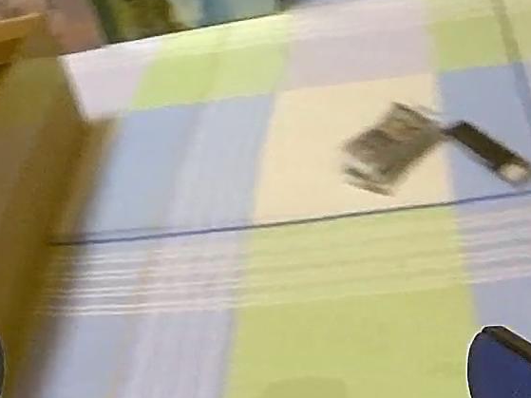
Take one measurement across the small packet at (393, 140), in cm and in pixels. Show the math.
Real span ≈ 8.0 cm
Endpoints: (353, 184), (421, 111)
Span in pixels = √((421 - 353)² + (184 - 111)²) = 100 px
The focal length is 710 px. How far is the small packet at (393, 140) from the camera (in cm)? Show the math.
Distance from the camera = focal length × real span / span in pixels = 710 × 8.0 / 100 = 56.8 cm
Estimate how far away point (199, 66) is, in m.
0.73
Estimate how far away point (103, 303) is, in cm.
49.2
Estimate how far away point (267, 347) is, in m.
0.43
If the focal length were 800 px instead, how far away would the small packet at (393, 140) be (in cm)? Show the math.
Distance from the camera = focal length × real span / span in pixels = 800 × 8.0 / 100 = 64.0 cm
